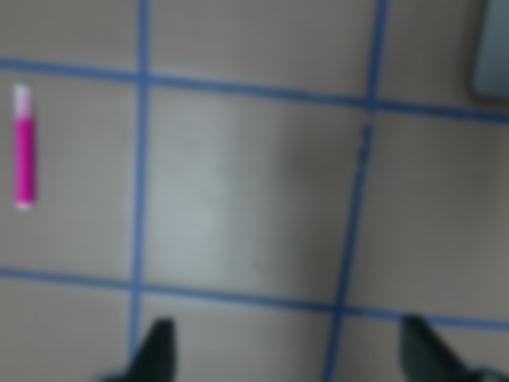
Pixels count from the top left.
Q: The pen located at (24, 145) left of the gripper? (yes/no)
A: yes
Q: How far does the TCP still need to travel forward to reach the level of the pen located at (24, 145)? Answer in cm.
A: 22.9 cm
